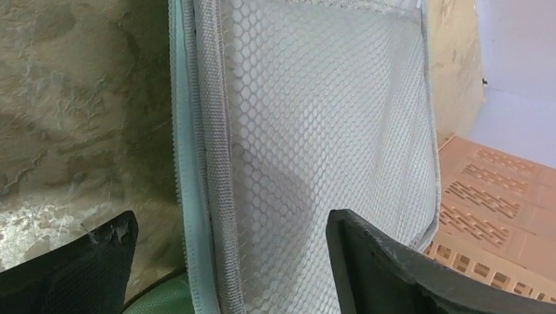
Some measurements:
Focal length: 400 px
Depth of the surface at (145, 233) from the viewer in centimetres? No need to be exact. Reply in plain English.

The distance from the camera to the surface at (145, 233) comes out to 19 cm.

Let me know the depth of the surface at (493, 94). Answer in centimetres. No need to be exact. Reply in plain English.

The estimated depth of the surface at (493, 94) from the camera is 94 cm.

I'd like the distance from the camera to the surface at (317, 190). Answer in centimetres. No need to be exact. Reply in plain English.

The photo places the surface at (317, 190) at a depth of 17 cm.

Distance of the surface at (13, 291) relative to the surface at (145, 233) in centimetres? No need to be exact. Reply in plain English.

Taking depth into account, the surface at (145, 233) and the surface at (13, 291) are 12 cm apart.

